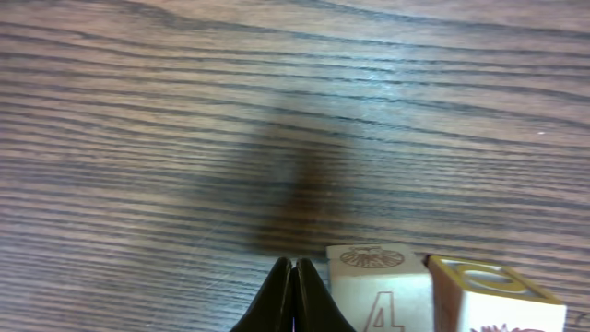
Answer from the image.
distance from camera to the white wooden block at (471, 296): 87 millimeters.
